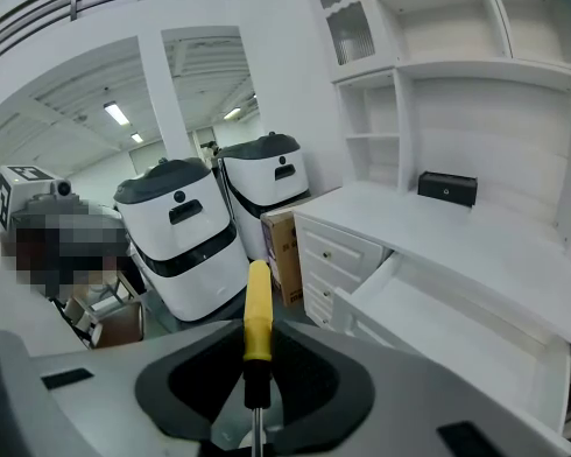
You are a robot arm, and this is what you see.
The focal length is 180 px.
The depth of the screwdriver at x=258, y=323 is 11.9 cm.
The camera sees point x=284, y=100 at a depth of 124.0 cm.
Measured from the camera, point x=238, y=288 is 100.4 cm away.
Of the two, point x=153, y=138 and point x=174, y=269, the one nearest the camera is point x=174, y=269.
Judging by eye, point x=406, y=245 is 40.6 cm from the camera.
From where the picture was taken, point x=185, y=223 is about 72.0 cm away.
Judging by eye, point x=187, y=89 is 267.9 cm from the camera.
